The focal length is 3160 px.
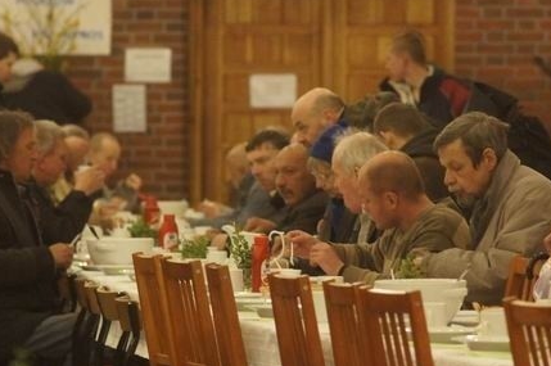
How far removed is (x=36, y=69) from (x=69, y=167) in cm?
198

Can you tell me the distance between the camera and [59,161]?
50.5 ft

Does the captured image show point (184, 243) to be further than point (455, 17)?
No

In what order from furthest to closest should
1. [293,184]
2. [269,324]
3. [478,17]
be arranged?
[478,17] → [293,184] → [269,324]

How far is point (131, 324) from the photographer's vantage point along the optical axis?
1063 cm

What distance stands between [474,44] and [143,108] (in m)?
2.23

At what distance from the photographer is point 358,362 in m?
7.62

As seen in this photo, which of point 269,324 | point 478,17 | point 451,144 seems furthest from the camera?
point 478,17

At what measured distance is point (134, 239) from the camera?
13.4m

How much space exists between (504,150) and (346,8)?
33.7 feet

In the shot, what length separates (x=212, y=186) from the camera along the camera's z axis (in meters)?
21.2

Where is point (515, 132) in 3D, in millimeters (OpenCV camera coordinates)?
(1040, -217, 13706)

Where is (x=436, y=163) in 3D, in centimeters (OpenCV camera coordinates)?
(62, -7, 1228)

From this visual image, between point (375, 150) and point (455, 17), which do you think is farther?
point (455, 17)

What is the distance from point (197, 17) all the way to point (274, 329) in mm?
12269

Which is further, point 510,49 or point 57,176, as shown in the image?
point 510,49

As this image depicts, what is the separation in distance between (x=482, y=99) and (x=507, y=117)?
0.23m

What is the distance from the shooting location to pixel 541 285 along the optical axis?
25.0 feet

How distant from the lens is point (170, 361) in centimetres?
979

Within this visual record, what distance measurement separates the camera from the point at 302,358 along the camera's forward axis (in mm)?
8229

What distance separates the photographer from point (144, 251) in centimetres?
1359

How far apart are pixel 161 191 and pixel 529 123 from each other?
7.60 meters

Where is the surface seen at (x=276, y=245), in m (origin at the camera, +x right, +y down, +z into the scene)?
(0.00, 0.23, 11.32)
